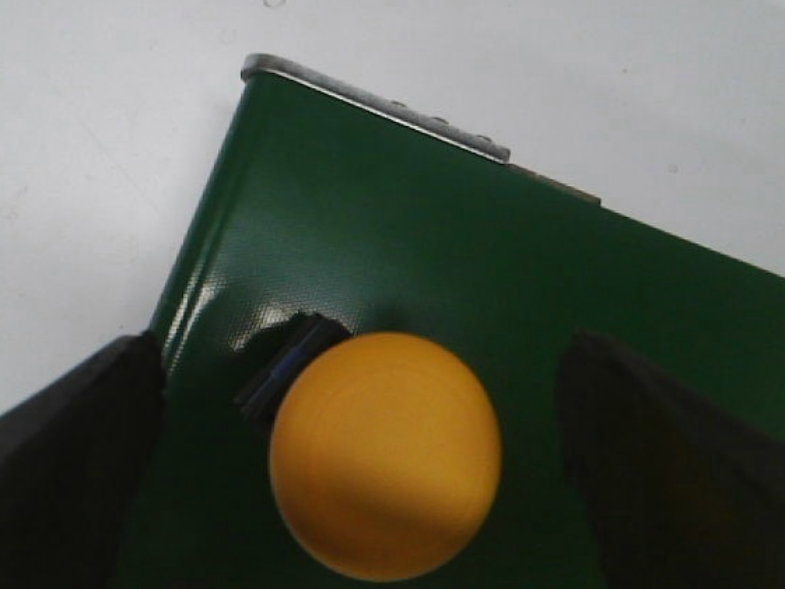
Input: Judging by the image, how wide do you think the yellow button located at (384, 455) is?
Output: 4.2 centimetres
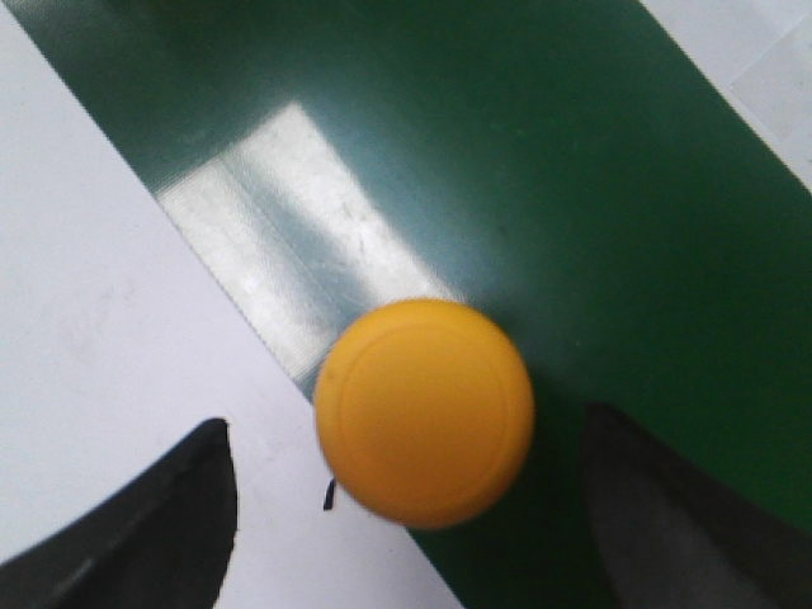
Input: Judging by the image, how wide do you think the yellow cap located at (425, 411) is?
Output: 3.7 centimetres
